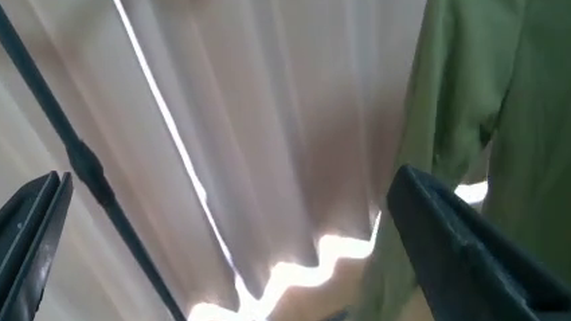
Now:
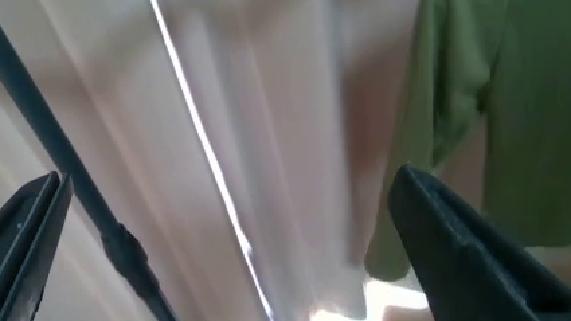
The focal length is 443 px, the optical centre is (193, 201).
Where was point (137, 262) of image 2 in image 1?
[95, 171]
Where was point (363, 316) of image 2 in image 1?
[315, 264]
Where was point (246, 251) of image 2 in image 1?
[204, 200]
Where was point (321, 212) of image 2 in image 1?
[269, 166]
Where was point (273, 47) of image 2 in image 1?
[212, 18]
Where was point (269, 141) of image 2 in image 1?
[216, 100]
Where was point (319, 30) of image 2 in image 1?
[248, 3]
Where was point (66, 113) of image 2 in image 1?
[42, 74]
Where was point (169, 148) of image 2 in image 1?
[130, 104]
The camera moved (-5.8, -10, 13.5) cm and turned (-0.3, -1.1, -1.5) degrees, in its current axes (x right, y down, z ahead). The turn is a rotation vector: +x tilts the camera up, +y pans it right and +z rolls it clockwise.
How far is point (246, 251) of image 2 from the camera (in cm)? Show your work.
Match in image 1: (204, 200)
Lens distortion: small
Corrected for the turn = (204, 200) rotated by (0.3, 1.1, 1.5) degrees = (213, 198)
Parallax in y = 198 − 251 = -53 px
Pixels from centre = 198 − 201 = -3 px
Depth = (focal length × move down − pixels from centre × move ahead) ÷ parallax = (443 × (-10) − (-3) × 13.5) ÷ (-53) = (-4430 − (-40.5)) ÷ (-53) = -4389.5 ÷ (-53) = 82.8 cm
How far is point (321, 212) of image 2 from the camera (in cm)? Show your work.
Match in image 1: (269, 166)
Lens distortion: small
Corrected for the turn = (269, 166) rotated by (0.3, 1.1, 1.5) degrees = (279, 166)
Parallax in y = 166 − 212 = -46 px
Pixels from centre = 166 − 201 = -35 px
Depth = (focal length × move down − pixels from centre × move ahead) ÷ parallax = (443 × (-10) − (-35) × 13.5) ÷ (-46) = (-4430 − (-472.5)) ÷ (-46) = -3957.5 ÷ (-46) = 86.0 cm
